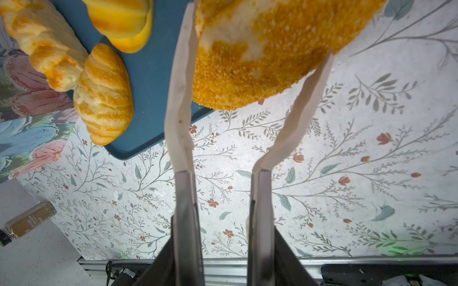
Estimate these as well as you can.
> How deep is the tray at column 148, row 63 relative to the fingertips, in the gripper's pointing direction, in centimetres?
~16.1 centimetres
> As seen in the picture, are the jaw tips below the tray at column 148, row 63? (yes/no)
yes
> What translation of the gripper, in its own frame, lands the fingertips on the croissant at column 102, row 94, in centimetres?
15.1 centimetres left / 4.5 centimetres up / 13.8 centimetres forward
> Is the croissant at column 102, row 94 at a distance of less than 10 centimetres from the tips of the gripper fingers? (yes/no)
no
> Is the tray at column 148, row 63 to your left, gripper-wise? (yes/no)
yes
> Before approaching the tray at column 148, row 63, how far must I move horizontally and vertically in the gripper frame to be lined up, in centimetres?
9.7 centimetres left / 7.6 centimetres up
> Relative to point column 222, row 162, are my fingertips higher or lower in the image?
lower
